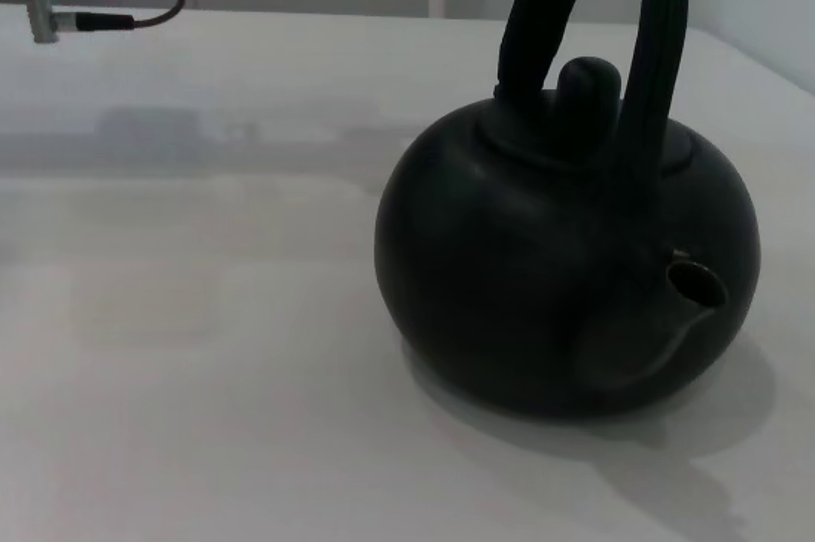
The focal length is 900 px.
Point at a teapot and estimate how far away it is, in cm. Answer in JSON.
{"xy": [569, 240], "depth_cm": 25.6}
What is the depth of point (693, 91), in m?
0.61
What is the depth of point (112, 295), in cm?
34.2
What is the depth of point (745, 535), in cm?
26.5
